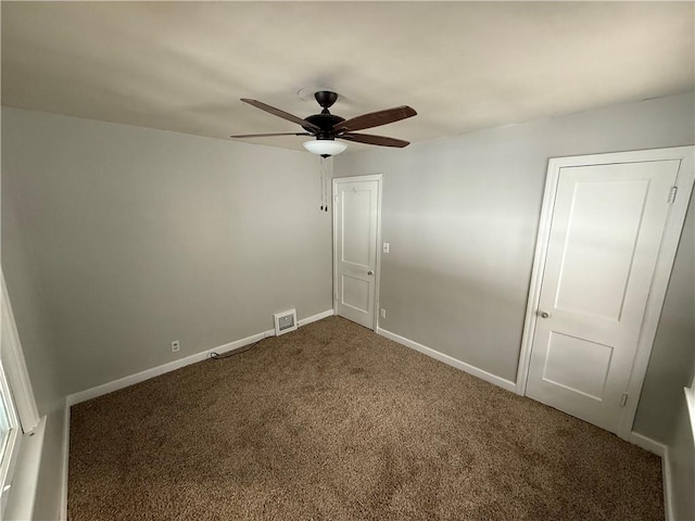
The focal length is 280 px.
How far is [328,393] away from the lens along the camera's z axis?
254 cm

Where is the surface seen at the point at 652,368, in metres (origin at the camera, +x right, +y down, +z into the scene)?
(2.05, 0.73, 1.89)

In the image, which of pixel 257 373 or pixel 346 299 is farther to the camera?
pixel 346 299

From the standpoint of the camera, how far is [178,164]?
2629 mm

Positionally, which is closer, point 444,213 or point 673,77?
point 673,77

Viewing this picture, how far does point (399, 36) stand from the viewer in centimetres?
110

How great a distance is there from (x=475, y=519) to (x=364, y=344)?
1.98 meters

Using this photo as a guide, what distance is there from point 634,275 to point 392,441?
200 cm

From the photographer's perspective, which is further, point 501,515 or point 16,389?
point 501,515

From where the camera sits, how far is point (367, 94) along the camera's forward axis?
5.47ft

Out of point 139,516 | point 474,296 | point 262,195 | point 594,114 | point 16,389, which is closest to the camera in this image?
point 16,389

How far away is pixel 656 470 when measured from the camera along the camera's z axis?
5.93 feet

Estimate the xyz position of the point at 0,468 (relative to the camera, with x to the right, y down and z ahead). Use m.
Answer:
(-1.28, 0.77, 1.04)

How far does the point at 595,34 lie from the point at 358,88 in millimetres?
1020

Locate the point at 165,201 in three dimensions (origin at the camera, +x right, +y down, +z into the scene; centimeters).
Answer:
(-168, -55, 261)

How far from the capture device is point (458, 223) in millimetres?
2725

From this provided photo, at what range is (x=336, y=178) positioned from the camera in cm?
379

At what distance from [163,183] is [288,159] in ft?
4.47

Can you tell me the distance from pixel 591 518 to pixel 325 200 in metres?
3.60

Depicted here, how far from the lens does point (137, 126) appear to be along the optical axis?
2.38 m

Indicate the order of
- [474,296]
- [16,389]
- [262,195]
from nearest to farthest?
[16,389]
[474,296]
[262,195]

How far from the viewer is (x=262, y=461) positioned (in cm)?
187

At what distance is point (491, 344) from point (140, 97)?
332cm
